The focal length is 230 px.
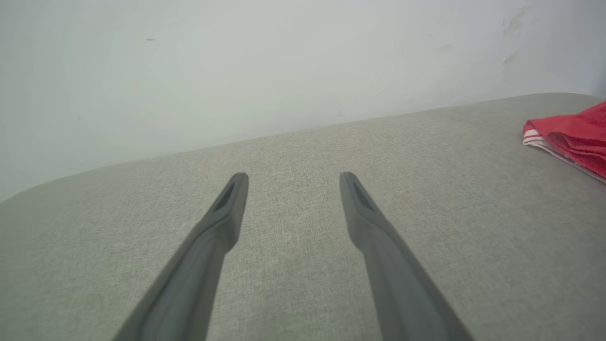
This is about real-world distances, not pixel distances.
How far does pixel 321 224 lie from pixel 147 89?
0.49 metres

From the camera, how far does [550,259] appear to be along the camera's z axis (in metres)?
0.15

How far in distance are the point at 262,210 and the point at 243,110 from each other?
0.37 m

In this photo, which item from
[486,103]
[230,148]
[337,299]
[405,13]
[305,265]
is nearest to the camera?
[337,299]

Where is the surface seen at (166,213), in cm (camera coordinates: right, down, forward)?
(-14.3, 5.3, 23.8)

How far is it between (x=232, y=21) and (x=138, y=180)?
34.2 centimetres

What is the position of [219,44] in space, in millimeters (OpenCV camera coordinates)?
(-170, -239, 463)

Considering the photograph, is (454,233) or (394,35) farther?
(394,35)

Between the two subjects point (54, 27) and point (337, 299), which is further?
point (54, 27)

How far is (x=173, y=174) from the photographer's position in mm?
313

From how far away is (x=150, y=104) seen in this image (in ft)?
1.63

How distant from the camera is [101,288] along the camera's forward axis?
17.3 centimetres

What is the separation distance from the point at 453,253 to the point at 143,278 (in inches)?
9.33

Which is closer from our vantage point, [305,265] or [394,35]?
[305,265]

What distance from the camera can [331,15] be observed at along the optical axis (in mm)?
474

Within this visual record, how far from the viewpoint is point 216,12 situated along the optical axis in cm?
43.6

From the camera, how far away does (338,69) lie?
0.53 m

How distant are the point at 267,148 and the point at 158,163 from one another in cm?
17.1

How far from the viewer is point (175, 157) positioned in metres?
0.36

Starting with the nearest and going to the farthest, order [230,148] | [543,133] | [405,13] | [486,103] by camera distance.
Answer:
[543,133] → [230,148] → [486,103] → [405,13]

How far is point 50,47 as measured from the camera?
409mm

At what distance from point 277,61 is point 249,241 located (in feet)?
1.37

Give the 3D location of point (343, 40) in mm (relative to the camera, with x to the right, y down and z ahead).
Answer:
(86, -266, 503)
